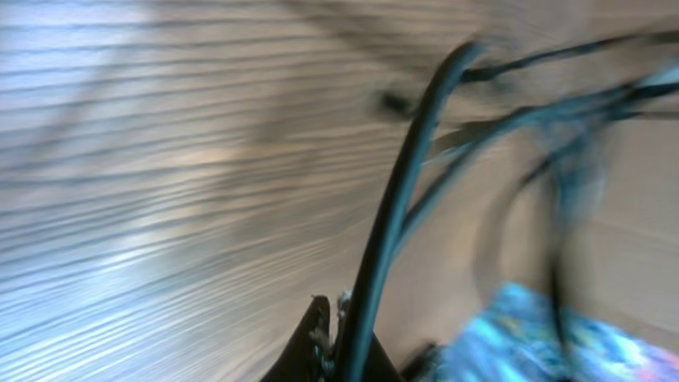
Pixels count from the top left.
Q: Now determine: pixel <80, 285> or pixel <475, 310>, which is farther from the camera?
a) pixel <475, 310>
b) pixel <80, 285>
A: a
Q: Could you check which is nearer to the camera, pixel <476, 268> or pixel <118, 256>?
a) pixel <118, 256>
b) pixel <476, 268>
A: a
Q: Camera distance of pixel <384, 328>?
a) 0.209 metres
b) 0.855 metres
c) 0.423 metres
d) 1.728 metres
A: c
Q: Say whether pixel <644, 214> is located less than 1.4 metres from the camera that shot this.
a) No
b) Yes
A: b
